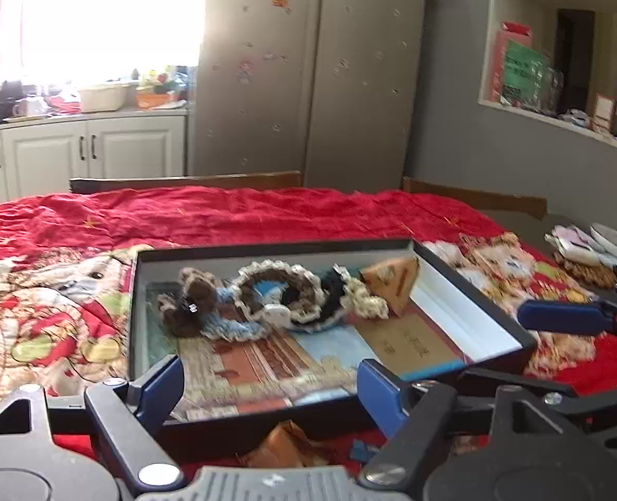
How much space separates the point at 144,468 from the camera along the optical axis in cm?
5.8

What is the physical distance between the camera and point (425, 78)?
1.57m

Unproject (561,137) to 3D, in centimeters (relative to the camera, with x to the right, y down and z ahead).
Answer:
(79.6, -35.8, 99.1)

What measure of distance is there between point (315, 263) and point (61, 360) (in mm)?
273

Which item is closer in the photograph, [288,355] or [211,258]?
[288,355]

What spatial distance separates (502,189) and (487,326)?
1084 millimetres

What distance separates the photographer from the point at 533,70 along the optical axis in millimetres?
1090

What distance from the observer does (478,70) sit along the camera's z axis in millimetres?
1286

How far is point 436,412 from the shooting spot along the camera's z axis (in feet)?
0.27

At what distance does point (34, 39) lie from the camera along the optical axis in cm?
152.9

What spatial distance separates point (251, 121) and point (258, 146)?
10.1 cm

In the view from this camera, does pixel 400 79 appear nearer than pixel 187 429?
No

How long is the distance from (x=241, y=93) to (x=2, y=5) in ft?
5.22

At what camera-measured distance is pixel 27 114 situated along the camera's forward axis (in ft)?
4.63

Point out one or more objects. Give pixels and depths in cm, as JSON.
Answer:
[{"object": "red cloth", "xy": [227, 214], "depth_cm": 55.6}, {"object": "brown crocheted scrunchie", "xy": [190, 298], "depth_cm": 29.2}, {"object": "shallow black box", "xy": [472, 298], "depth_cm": 37.2}, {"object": "tan triangular pouch", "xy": [391, 279], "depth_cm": 36.9}]

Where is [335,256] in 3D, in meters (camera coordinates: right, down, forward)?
(0.030, 0.006, 0.433)

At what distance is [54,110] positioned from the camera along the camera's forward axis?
1.47 m

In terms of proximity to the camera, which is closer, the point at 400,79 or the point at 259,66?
the point at 259,66
